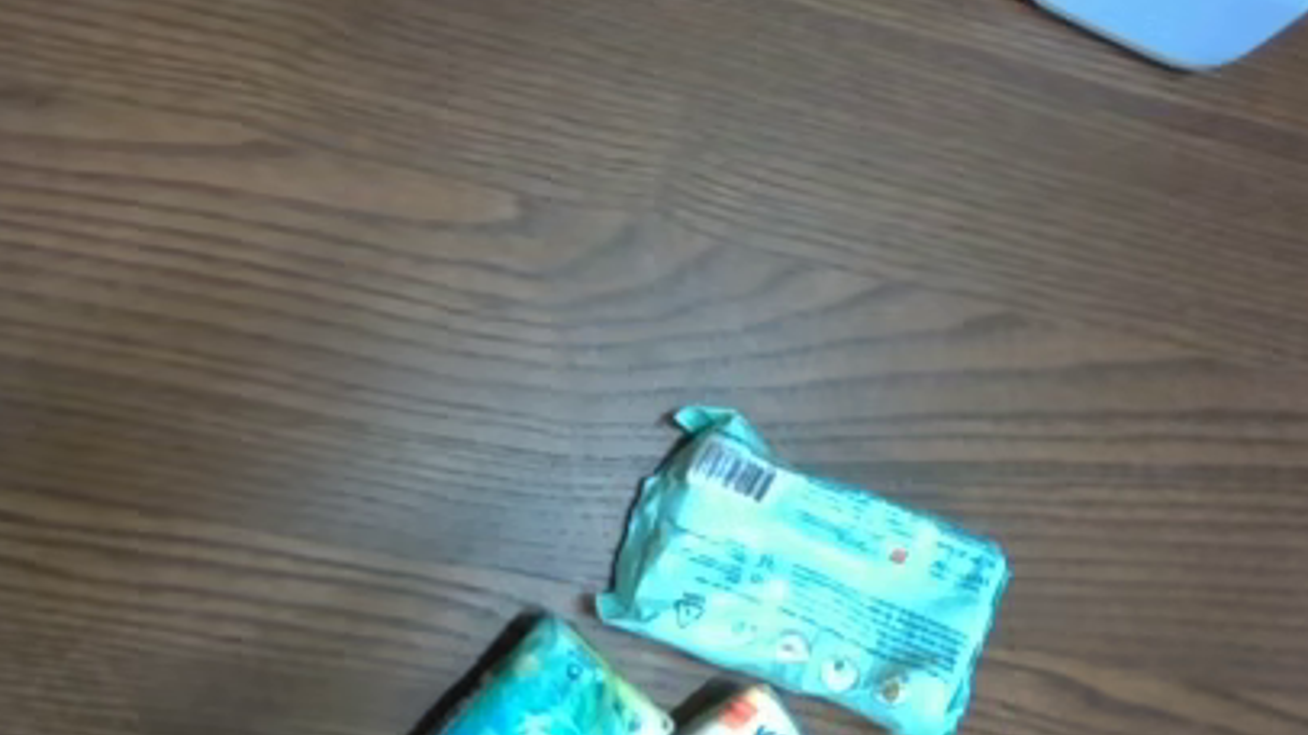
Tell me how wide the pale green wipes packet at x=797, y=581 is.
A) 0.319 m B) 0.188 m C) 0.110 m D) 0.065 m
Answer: D) 0.065 m
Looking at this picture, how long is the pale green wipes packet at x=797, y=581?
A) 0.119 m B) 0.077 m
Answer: A) 0.119 m
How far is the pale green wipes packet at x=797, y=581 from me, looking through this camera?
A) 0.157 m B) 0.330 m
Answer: B) 0.330 m
